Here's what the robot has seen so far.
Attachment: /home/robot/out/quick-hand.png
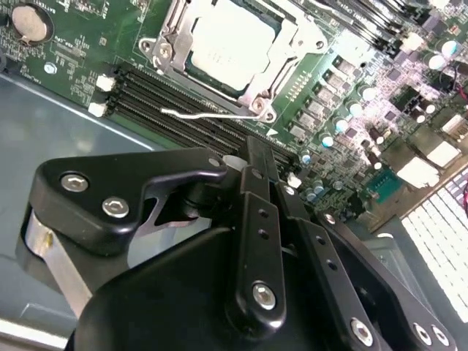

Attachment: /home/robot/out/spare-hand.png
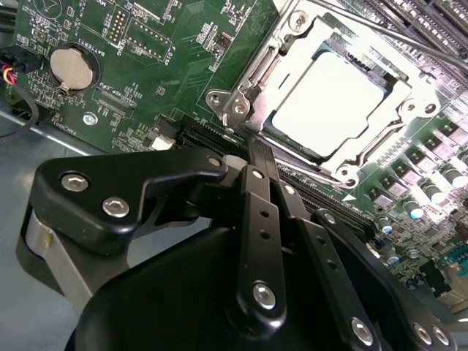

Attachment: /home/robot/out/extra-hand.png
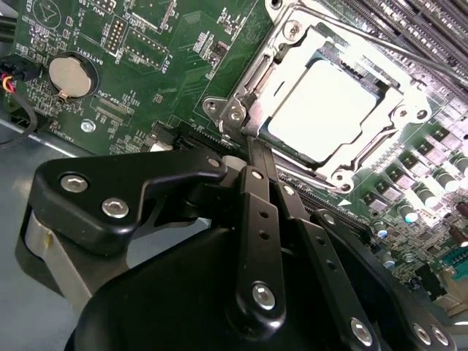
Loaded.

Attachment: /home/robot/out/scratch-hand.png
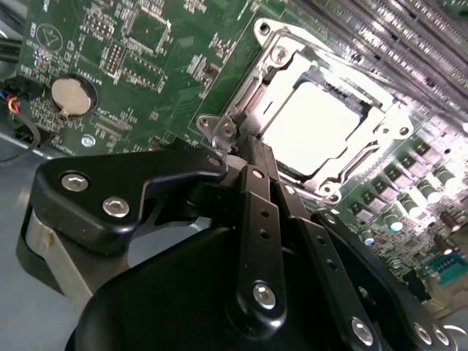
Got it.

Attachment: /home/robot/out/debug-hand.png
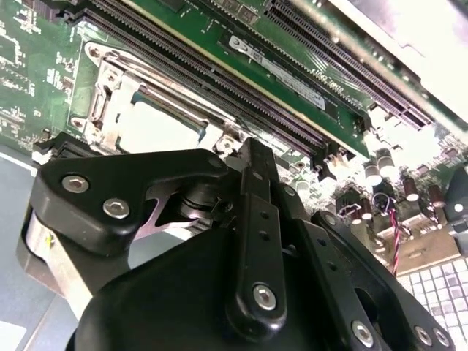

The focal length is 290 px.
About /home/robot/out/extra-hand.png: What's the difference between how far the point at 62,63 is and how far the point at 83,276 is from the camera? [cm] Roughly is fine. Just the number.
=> 7
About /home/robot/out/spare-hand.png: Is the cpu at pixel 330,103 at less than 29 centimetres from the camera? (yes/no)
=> yes
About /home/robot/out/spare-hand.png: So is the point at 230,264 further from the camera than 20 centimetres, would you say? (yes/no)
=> no
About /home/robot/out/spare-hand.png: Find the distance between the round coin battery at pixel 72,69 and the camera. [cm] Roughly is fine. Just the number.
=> 14
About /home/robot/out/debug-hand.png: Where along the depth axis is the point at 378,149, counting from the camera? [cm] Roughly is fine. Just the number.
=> 16
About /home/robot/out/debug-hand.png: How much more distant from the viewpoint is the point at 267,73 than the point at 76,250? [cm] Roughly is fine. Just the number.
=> 4
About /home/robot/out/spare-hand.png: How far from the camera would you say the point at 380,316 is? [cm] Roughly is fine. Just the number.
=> 9
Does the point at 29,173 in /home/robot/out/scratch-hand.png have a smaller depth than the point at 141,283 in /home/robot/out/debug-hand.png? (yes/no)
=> no
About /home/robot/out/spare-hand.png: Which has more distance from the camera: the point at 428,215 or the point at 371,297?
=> point at 428,215
